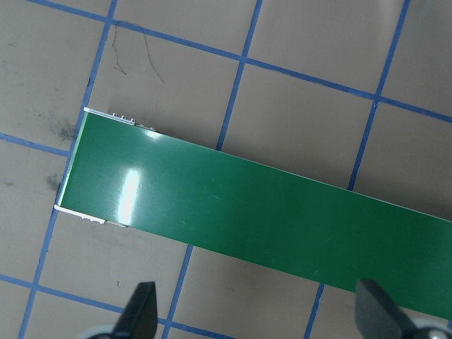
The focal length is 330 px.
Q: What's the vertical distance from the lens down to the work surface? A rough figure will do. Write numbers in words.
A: Fifty-seven centimetres.
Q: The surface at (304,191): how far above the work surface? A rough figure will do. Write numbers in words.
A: Seven centimetres.
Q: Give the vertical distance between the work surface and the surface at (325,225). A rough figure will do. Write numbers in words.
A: Seven centimetres.
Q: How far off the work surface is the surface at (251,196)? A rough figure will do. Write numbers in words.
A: Seven centimetres.
